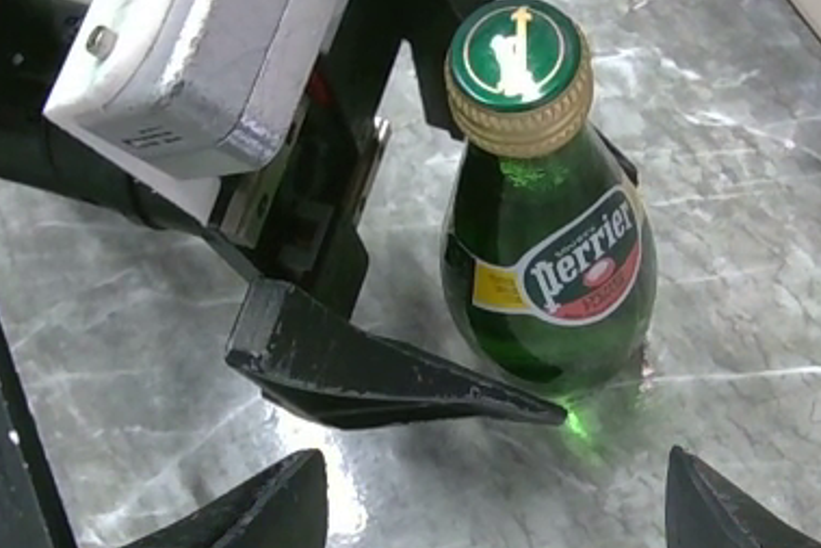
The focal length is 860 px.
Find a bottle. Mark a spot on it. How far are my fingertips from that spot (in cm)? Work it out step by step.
Where the fingertips would meet: at (490, 474), depth ≈ 14.9 cm
Bottle: at (551, 269), depth ≈ 21.2 cm
Forward = object depth - fingertip depth = 21.2 - 14.9 = 6.3 cm
Right of the fingertips ≈ 1.3 cm
Down from the fingertips ≈ -4.3 cm
Total distance = √(forward² + right² + down²) = √(6.3² + 1.3² + (-4.3)²) = 7.7 cm
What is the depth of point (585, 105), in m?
0.166
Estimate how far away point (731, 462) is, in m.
0.321
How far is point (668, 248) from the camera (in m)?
0.343
